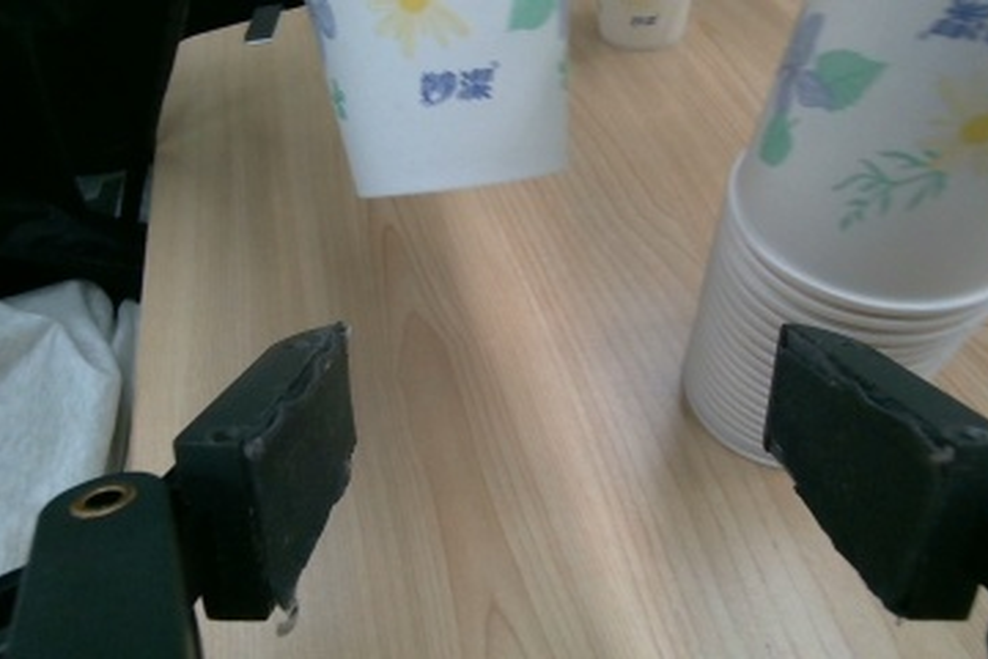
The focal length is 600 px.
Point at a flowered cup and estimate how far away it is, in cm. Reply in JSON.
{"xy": [445, 70], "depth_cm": 12.1}
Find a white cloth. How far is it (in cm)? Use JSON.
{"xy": [34, 350], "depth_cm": 26.0}
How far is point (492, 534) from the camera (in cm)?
20.9
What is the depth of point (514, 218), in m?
0.30
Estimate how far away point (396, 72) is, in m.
0.12
